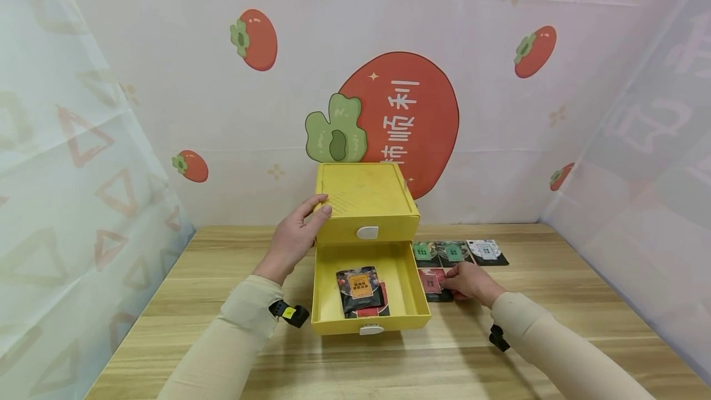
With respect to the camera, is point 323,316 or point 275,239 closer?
point 275,239

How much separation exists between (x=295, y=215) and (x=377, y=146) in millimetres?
275

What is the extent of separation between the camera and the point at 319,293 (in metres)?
0.48

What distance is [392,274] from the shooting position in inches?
20.22

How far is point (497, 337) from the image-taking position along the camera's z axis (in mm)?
431

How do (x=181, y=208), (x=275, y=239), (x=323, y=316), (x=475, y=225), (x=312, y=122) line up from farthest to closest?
(x=475, y=225), (x=181, y=208), (x=312, y=122), (x=323, y=316), (x=275, y=239)

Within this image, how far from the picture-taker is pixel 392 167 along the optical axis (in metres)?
0.59

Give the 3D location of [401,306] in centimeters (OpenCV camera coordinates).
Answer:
(7.0, 21.2, 46.7)

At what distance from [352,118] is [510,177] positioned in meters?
0.44

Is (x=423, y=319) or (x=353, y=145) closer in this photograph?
(x=423, y=319)

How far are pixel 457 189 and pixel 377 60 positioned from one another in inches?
15.47

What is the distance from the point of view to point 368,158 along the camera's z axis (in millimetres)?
614

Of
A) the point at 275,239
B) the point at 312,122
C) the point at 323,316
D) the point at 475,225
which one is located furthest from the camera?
the point at 475,225

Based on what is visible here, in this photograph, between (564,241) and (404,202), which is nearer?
(404,202)

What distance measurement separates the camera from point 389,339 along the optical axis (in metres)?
0.48

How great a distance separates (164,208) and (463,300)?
0.72 m

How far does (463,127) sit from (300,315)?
20.23 inches

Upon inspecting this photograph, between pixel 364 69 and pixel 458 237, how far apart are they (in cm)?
51.8

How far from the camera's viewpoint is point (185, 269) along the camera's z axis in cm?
59.0

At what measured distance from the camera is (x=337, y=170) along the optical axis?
1.873 ft

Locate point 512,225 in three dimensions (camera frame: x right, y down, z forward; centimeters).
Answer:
(44.9, 8.6, 78.3)

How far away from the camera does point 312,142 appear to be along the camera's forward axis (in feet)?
1.88

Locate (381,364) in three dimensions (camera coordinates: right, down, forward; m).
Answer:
(0.034, 0.315, 0.449)
